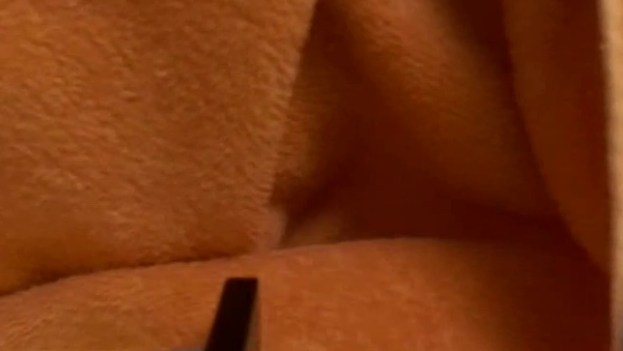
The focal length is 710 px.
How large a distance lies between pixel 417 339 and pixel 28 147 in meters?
0.097

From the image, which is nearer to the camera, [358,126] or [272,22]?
[272,22]

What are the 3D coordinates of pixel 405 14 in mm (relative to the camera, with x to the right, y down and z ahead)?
(23, -39, 177)

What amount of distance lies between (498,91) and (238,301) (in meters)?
0.087

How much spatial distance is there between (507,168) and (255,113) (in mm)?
68

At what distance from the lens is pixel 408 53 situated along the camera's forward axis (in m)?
0.177

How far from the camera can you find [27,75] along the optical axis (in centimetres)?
14.5

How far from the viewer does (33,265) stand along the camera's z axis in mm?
168

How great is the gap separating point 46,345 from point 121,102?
0.192 feet

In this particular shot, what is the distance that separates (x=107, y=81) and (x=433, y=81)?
7.8 cm

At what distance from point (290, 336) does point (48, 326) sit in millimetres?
56

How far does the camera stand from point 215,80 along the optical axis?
156 mm

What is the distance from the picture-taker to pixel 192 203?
0.168 metres

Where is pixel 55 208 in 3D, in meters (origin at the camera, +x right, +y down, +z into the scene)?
(-0.057, 0.007, 0.157)

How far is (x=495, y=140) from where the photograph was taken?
0.181 meters

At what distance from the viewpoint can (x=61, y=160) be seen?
152 millimetres

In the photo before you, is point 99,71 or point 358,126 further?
point 358,126

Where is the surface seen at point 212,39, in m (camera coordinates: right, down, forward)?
(-0.021, -0.028, 0.151)

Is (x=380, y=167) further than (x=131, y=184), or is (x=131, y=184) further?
(x=380, y=167)

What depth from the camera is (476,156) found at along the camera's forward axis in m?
0.183

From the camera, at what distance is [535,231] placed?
186 millimetres
